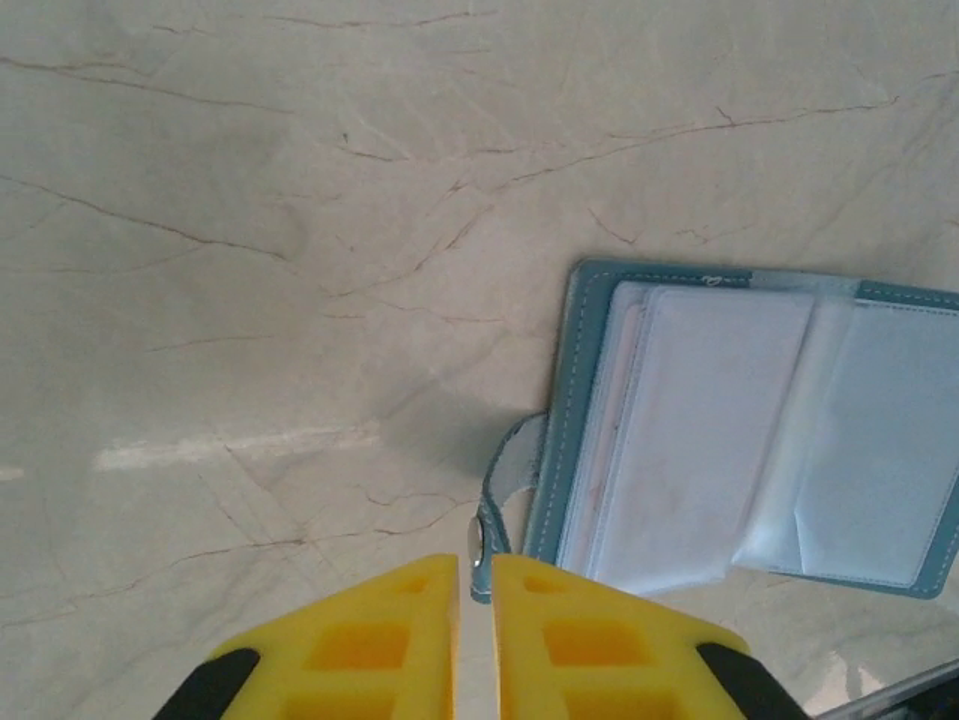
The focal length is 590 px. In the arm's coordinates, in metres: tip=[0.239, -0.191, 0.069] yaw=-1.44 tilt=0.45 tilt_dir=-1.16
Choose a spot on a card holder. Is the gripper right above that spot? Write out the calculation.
Card holder: pixel (773, 434)
Going straight down, the gripper lands at: (378, 443)
Error right in the picture ≈ 0.121 m
Error up in the picture ≈ -0.018 m
Picture right, in the arm's axes = (cos(yaw), sin(yaw)) = (cos(-1.44), sin(-1.44)) = (0.130, -0.991)
Picture up, in the arm's axes = (-sin(yaw), cos(yaw)) = (0.991, 0.130)
Move = error right · picture right + error up · picture up = 0.121 · (0.130, -0.991) + (-0.018) · (0.991, 0.130) = (-0.002, -0.122) m
Target = tip + move = (0.239, -0.191) + (-0.002, -0.122) = (0.237, -0.313) m
Length of the move = √((-0.002)² + (-0.122)²) = 0.122 m
Lined up (within 0.02 m)? 0.122 ≥ 0.02, so no
